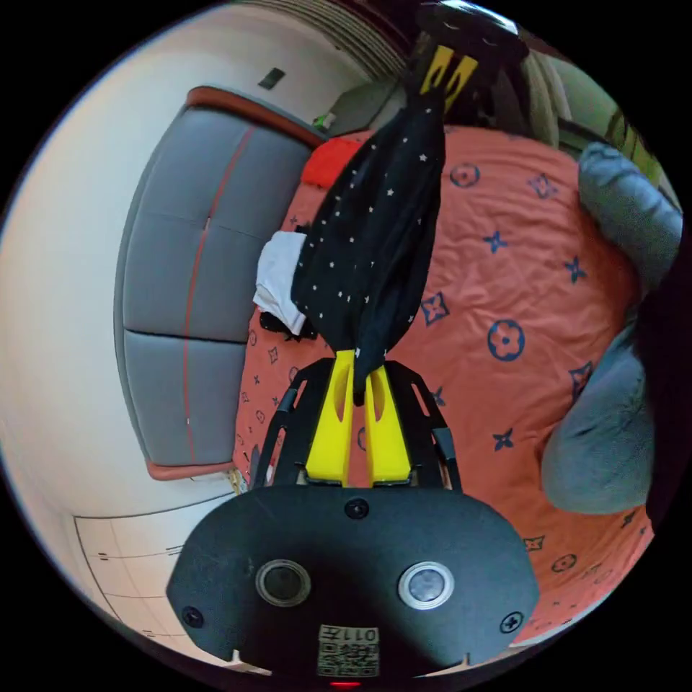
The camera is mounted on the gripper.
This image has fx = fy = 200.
- How far does the spot at pixel [216, 411] sit from the spot at pixel [528, 342]? Answer in mm. Just the number.
= 1205
- How far does the spot at pixel [507, 329] sit from the spot at pixel [287, 219]? Answer in mm. Just the number.
= 742
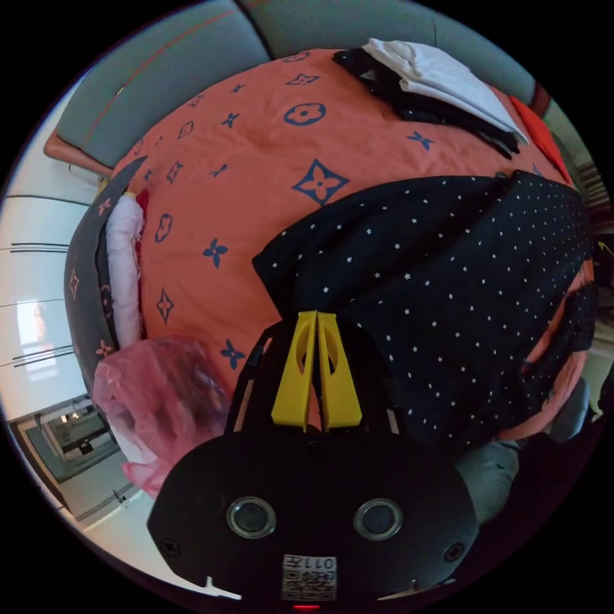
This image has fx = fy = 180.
- How far does the spot at pixel [190, 287] sit from the spot at pixel [389, 162]? Answer in mm. Just the number.
= 336
- How far does the spot at pixel [218, 373] sit from the spot at pixel [222, 275]? Answer in mm. Just the number.
= 145
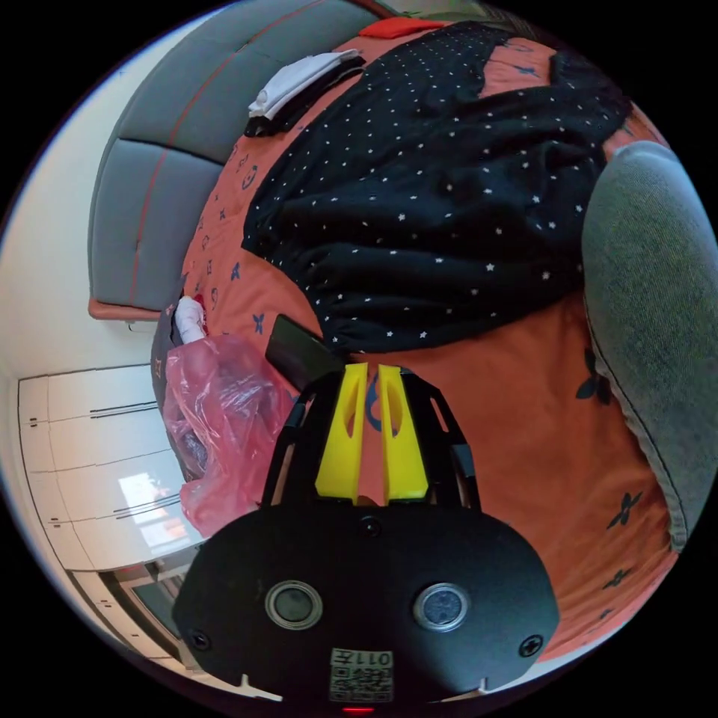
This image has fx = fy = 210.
- How far does the spot at pixel [429, 547] sit from the spot at pixel [241, 529]? Answer in mm. Just the number.
= 51
- How far does the spot at pixel [301, 250] sit from the spot at pixel [310, 349]? Answer in mm. Just the number.
= 125
